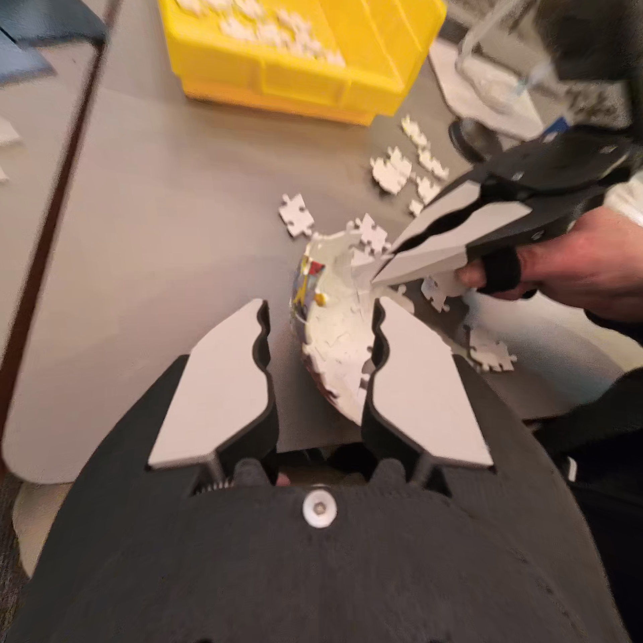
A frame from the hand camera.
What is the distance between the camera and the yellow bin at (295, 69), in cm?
21.4cm
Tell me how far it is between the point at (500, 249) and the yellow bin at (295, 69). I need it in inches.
8.2in
